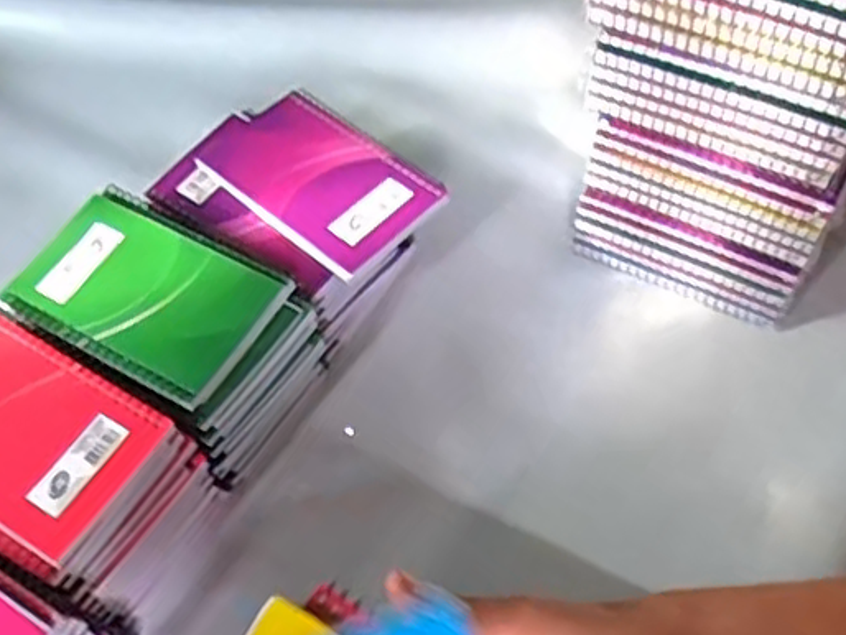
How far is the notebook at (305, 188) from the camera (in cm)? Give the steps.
Endpoints: (236, 117), (399, 240)
Physical size: about 11.9 cm
Size in pixels = sqrt((399 - 236)^2 + (240 - 117)^2) = 204 px
Focal length: about 930 px
Distance = focal length * physical size / size in pixels = 930 * 11.9 / 204 = 54.2 cm
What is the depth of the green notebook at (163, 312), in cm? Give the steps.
Endpoints: (49, 240), (248, 350)
Physical size: about 12.0 cm
Size in pixels = sqrt((248 - 49)^2 + (350 - 240)^2) = 227 px
Distance = focal length * physical size / size in pixels = 930 * 12.0 / 227 = 49.2 cm
